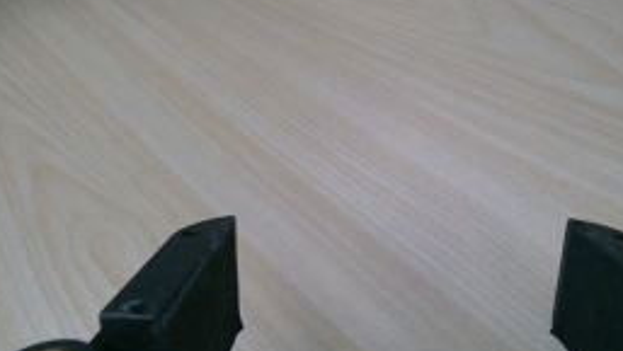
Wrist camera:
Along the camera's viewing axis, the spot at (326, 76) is 21.4 cm out.
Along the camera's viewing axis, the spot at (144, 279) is 7.6 cm out.
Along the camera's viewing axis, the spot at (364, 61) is 21.4 cm out.
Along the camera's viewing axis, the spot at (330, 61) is 21.9 cm out.
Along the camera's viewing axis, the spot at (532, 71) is 19.1 cm out.
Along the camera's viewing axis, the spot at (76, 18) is 28.8 cm out.
